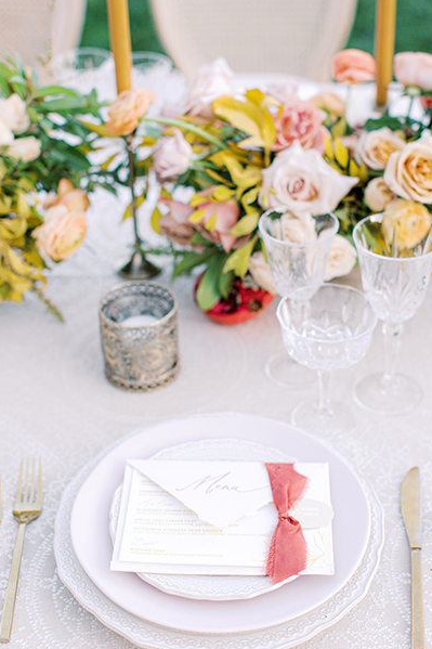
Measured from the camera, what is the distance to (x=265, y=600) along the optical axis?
0.62 m

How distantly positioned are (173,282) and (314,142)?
1.05ft

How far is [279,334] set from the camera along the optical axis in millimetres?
1003

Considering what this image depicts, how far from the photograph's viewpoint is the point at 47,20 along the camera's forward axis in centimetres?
195

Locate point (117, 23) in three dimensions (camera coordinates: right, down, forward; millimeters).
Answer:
(-128, -391, 925)

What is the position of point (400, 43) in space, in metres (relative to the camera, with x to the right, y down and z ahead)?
(1.04, -1.58, 4.01)

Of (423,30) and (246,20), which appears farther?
(423,30)

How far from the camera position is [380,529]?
68cm

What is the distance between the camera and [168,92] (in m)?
1.18

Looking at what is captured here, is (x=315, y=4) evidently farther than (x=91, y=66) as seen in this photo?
Yes

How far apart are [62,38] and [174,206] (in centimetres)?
116

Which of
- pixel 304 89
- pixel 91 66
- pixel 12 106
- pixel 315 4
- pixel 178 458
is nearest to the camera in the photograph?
pixel 178 458

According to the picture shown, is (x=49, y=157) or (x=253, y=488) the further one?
(x=49, y=157)

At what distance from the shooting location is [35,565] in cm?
68

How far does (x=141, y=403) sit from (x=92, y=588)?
0.92 feet

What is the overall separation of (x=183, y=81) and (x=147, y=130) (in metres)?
0.27

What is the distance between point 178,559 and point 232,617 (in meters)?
0.07

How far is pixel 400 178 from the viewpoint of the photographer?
0.86 m

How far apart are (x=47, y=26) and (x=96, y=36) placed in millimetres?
2312

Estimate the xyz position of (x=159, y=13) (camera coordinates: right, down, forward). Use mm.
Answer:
(-152, -839, 1922)

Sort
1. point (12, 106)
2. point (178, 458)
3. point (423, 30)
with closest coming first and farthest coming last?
point (178, 458)
point (12, 106)
point (423, 30)

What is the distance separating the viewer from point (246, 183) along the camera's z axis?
90 cm

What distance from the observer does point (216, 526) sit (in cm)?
67
